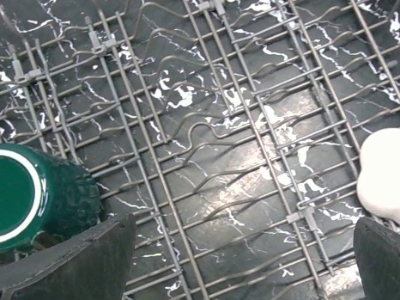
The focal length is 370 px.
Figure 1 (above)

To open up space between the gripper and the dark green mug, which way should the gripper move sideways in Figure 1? right
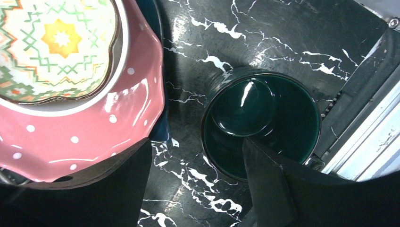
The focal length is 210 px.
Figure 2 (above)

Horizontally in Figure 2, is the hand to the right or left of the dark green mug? left
